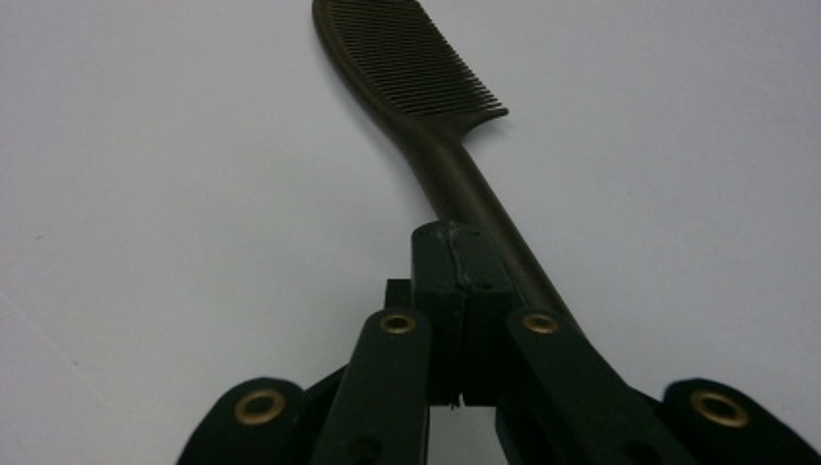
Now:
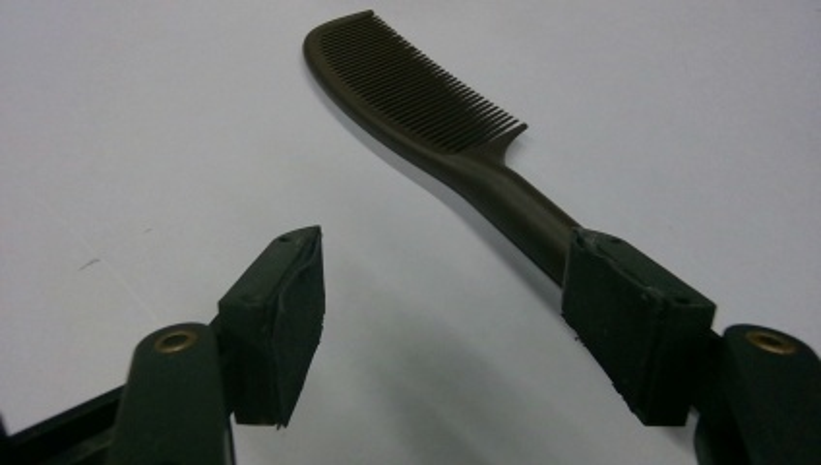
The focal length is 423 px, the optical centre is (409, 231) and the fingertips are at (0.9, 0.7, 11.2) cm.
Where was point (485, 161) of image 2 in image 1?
[434, 130]
